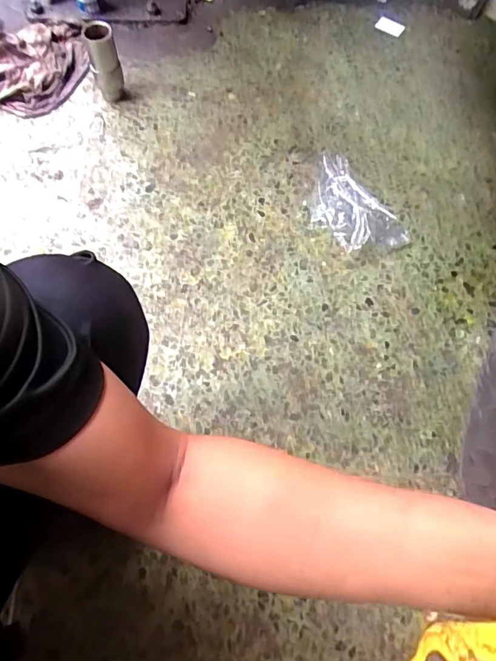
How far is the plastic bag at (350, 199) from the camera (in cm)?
92.7
